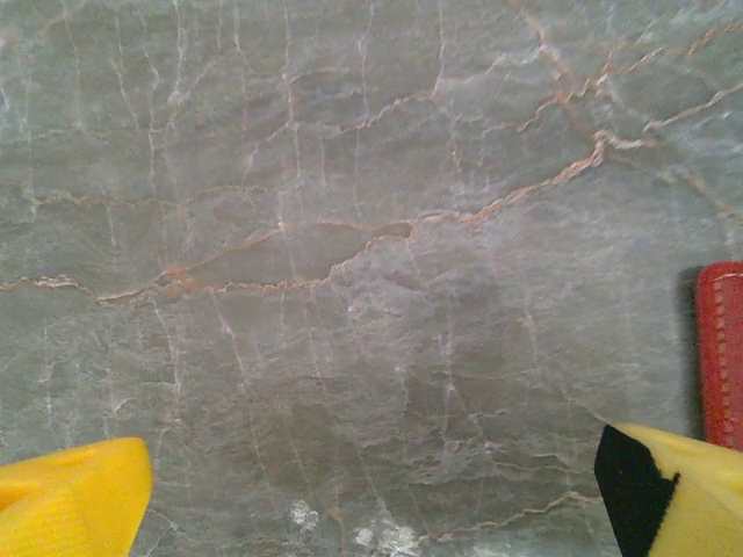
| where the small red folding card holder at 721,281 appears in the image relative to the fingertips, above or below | above |
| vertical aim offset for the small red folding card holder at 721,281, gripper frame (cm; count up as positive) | 2.5 |
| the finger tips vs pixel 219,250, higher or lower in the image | lower |
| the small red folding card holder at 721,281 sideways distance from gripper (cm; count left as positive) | -8.3 |
